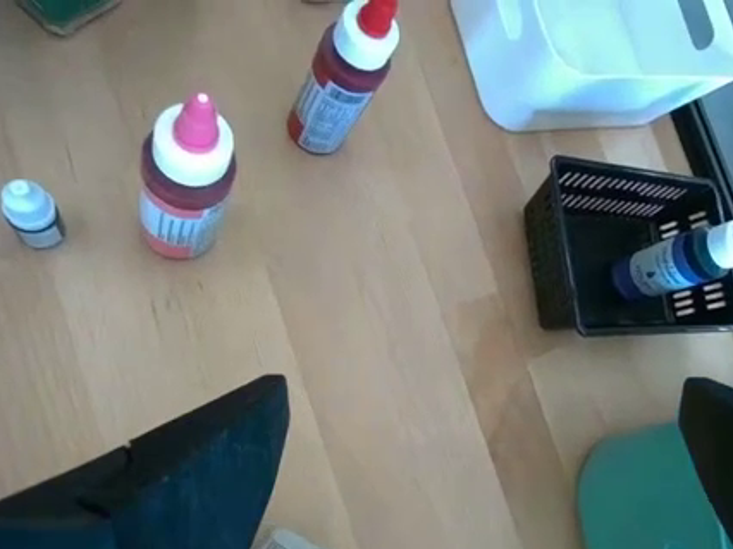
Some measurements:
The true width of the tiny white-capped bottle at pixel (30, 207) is 0.019 metres.
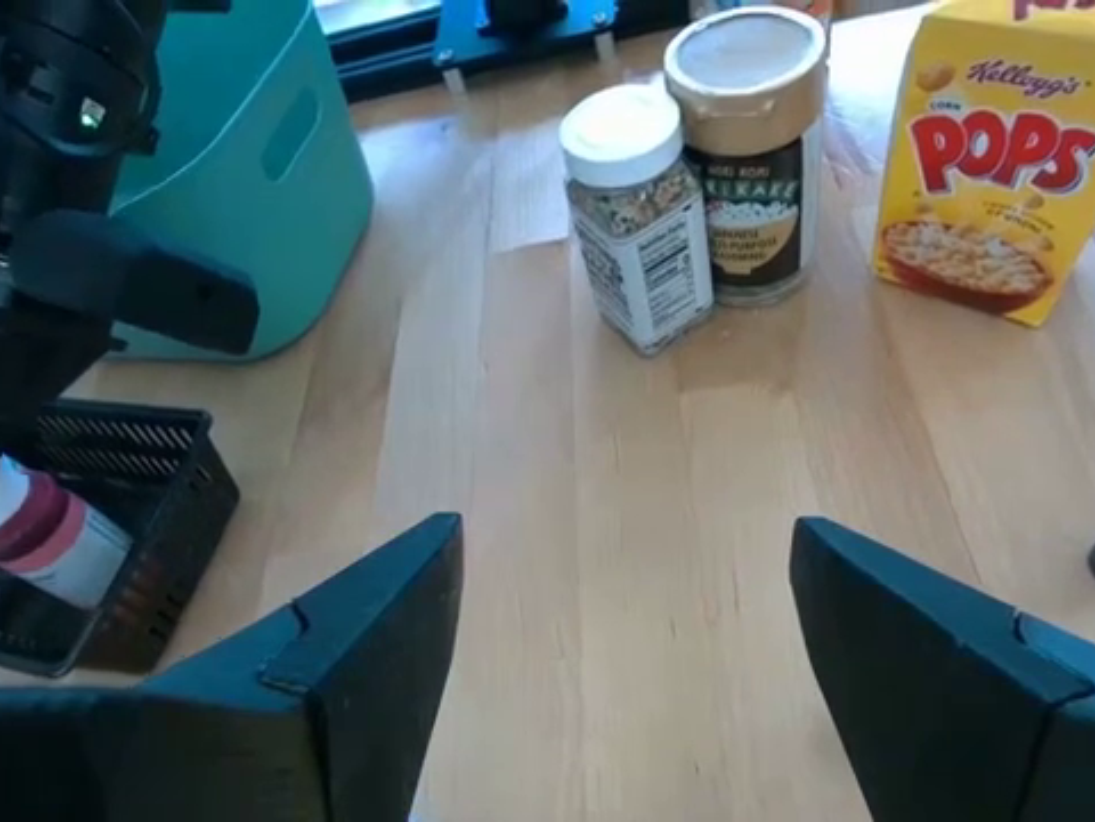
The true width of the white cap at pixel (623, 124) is 0.044 metres.
